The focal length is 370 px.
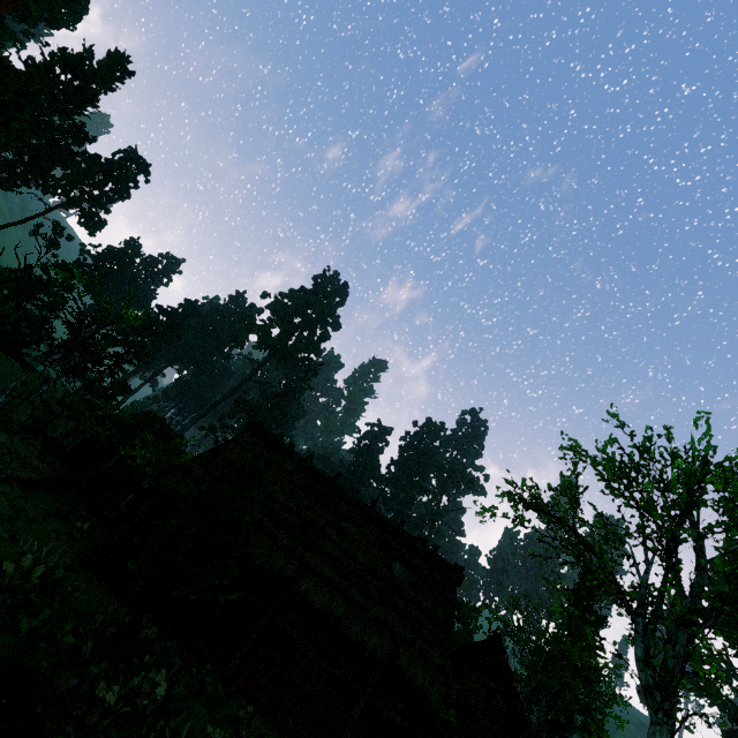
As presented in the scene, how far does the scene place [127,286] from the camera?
66250 millimetres

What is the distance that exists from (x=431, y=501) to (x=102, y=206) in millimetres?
75438

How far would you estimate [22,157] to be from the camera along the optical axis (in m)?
47.3

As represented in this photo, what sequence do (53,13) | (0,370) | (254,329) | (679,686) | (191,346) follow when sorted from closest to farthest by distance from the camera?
1. (679,686)
2. (0,370)
3. (53,13)
4. (254,329)
5. (191,346)

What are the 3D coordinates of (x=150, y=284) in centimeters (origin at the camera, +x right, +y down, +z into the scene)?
(-4341, -1684, 7331)

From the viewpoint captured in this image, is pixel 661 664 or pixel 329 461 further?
pixel 329 461

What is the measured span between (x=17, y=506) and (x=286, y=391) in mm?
59288

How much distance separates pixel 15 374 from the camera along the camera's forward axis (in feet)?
145

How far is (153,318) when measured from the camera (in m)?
63.7

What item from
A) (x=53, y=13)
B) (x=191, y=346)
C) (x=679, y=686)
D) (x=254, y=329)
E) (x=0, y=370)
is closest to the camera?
(x=679, y=686)

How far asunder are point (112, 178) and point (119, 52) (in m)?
15.6

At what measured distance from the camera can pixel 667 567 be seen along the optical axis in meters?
12.8

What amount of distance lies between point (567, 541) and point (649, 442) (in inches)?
200

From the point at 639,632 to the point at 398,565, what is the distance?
856 centimetres

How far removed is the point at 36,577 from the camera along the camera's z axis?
9859 mm

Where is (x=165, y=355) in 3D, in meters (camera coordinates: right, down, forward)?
(-41.30, -2.69, 74.88)

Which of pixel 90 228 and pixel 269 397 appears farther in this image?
pixel 269 397

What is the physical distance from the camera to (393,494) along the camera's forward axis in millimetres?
75188

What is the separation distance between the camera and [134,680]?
26.2 feet

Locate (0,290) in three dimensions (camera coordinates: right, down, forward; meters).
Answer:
(-37.25, -7.99, 37.31)

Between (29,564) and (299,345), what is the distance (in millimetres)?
62992

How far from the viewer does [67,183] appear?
50.3 meters
